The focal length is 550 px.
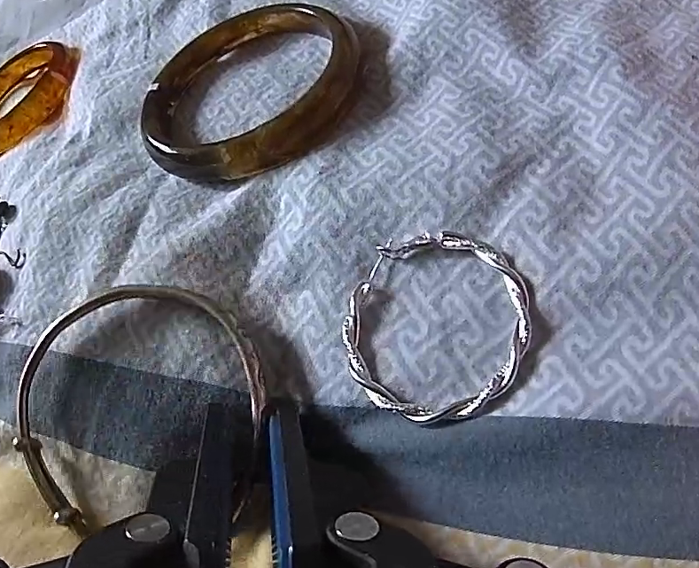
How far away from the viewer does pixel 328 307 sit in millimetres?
118

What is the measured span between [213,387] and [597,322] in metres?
0.081

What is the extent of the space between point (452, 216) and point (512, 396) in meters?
0.042

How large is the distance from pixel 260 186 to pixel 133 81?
93 mm

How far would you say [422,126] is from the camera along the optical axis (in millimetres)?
132

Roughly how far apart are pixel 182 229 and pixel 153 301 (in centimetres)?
2.2

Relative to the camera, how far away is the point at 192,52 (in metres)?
0.177

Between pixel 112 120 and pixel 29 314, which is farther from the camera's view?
pixel 112 120

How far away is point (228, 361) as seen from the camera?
0.389 feet

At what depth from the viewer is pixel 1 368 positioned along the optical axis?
137mm

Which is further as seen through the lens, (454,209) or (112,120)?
(112,120)

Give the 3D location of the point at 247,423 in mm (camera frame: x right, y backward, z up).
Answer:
(-21, -110, -29)

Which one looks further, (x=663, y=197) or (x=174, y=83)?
(x=174, y=83)

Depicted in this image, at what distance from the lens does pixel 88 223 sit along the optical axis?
15.4 centimetres

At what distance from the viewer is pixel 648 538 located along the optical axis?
0.075 metres

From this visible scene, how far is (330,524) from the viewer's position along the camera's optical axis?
7.9 centimetres

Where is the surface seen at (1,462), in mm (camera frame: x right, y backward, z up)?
(-92, -121, -50)

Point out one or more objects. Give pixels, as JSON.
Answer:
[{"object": "thin metal bangle", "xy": [142, 299]}, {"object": "twisted silver hoop", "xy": [438, 338]}]
